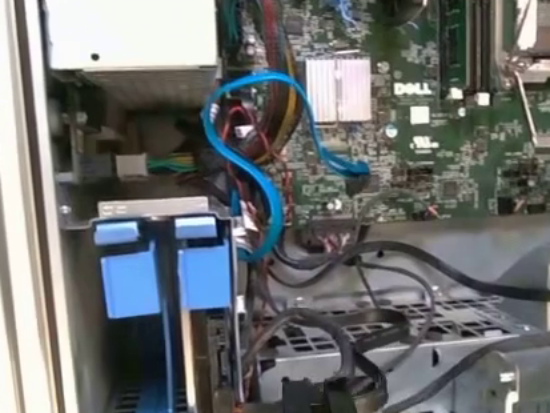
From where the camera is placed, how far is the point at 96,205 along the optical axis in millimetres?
236

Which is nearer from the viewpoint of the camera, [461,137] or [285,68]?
[285,68]

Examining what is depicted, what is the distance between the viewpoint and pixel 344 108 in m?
0.360

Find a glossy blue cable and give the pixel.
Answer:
[245,167]

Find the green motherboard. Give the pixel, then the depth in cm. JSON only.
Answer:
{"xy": [458, 115], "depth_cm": 38.0}

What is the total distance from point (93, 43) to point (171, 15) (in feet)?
0.100

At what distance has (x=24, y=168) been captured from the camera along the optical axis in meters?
0.344

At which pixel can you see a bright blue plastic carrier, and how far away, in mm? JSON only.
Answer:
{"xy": [155, 263], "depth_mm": 220}

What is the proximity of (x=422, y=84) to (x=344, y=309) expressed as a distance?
0.169 meters

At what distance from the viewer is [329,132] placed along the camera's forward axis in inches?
14.35

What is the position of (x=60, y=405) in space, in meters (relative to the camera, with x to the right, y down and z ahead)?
(-0.085, 0.079, 0.204)

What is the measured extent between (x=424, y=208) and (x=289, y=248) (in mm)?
101

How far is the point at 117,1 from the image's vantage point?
0.199m

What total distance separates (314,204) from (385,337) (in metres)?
0.105

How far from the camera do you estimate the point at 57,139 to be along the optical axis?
0.212 metres

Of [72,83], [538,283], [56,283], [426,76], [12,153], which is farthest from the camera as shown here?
[426,76]

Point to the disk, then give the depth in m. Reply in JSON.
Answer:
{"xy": [216, 373], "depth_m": 0.224}

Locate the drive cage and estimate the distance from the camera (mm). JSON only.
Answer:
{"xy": [469, 396], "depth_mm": 288}

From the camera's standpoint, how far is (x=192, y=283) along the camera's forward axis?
0.214m

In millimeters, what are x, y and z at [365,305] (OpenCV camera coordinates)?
(67, 74, 389)

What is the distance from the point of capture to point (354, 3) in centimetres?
36.1

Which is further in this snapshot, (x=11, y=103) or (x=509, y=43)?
(x=509, y=43)
